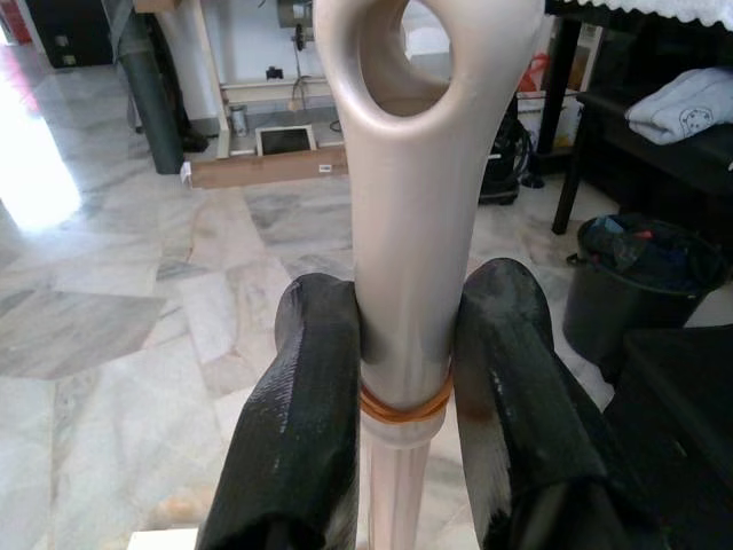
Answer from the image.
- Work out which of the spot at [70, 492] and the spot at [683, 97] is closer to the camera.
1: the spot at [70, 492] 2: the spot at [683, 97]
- 1
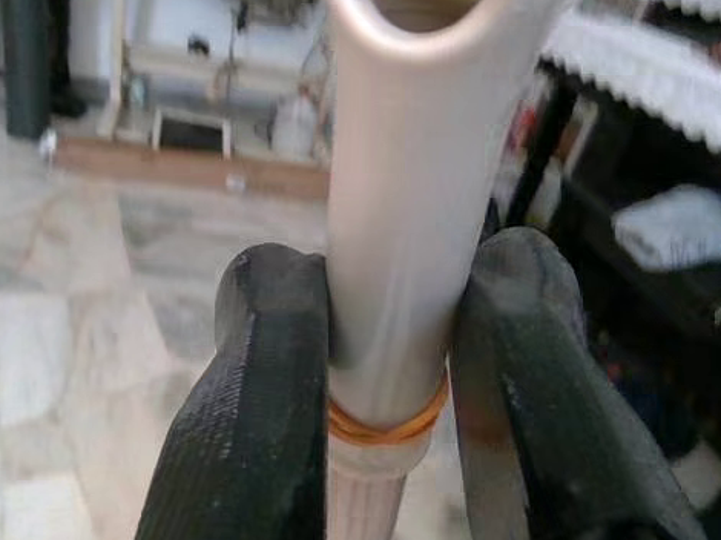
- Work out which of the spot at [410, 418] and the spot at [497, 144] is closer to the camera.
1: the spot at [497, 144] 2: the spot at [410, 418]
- 1
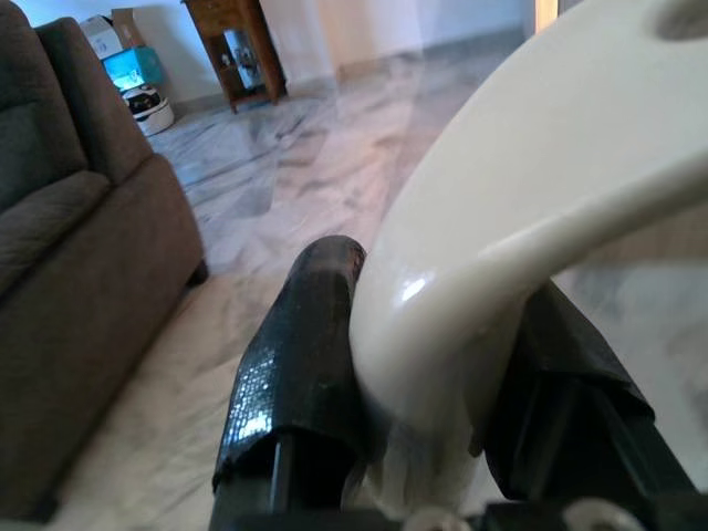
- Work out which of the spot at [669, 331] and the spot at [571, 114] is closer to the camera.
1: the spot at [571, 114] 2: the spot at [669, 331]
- 1
